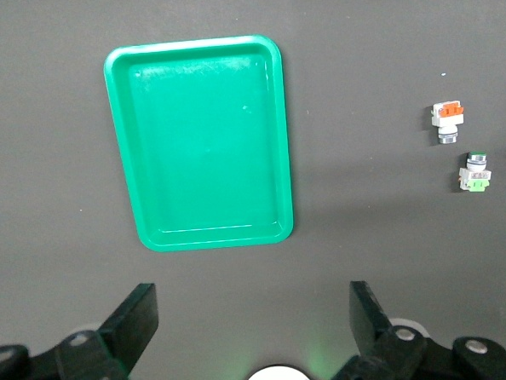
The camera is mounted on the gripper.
To point right at the green tray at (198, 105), the image-frame shift for the gripper is up.
To be in line with the green tray, the fingertips should slide 11 cm left.
The green tray lies ahead of the gripper tips, along the gripper axis, by 38 cm.
